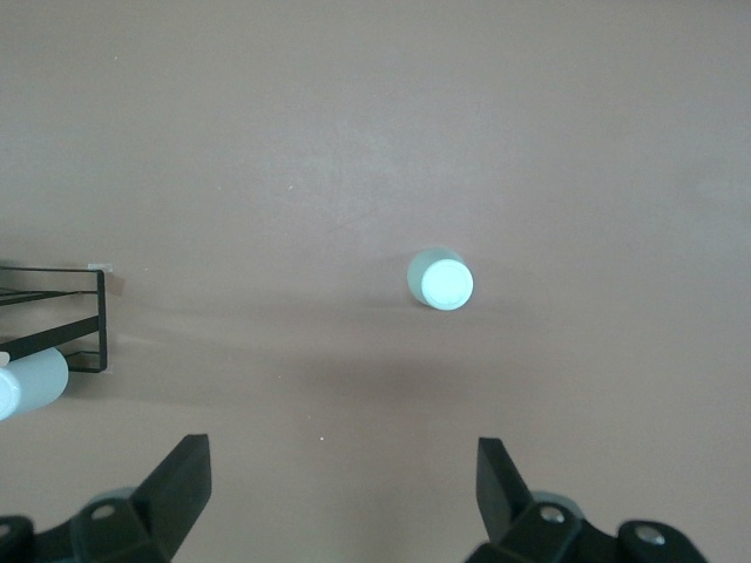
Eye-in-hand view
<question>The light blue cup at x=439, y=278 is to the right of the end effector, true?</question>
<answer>Yes</answer>
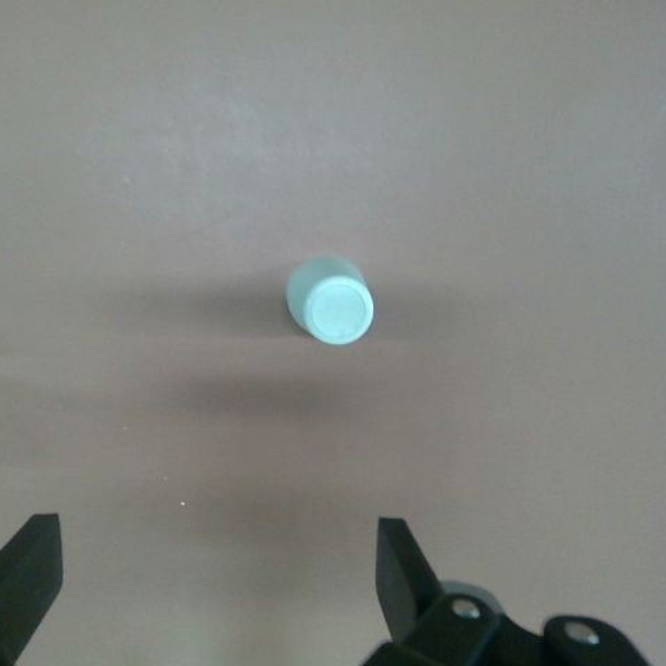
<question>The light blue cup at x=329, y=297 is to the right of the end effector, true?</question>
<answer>Yes</answer>
